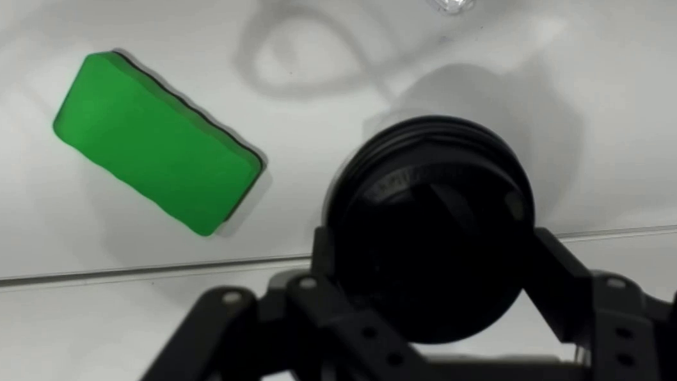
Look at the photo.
Is it more than 0.2 meters from the camera to the spot at pixel [605, 86]?
Yes.

Is it more than 0.049 meters from the camera to the spot at pixel [433, 378]?
Yes.

Is it more than 0.2 meters from the camera to the spot at pixel [507, 63]?
Yes.

Is it more than 0.6 meters from the camera to the spot at pixel [217, 75]?
No.

